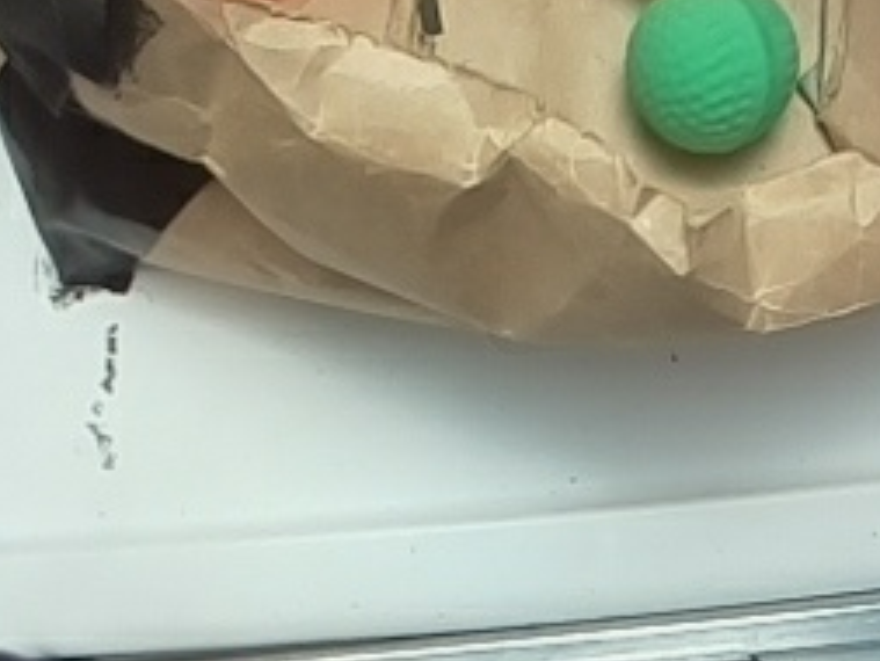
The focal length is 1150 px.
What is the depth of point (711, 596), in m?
0.278
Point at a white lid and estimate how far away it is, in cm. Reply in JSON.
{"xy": [575, 464], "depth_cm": 28.0}
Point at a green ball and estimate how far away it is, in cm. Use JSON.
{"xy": [714, 64], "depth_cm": 26.3}
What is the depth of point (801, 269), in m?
0.189
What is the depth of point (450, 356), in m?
0.281
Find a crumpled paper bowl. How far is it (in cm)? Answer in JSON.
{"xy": [405, 144], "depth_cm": 18.6}
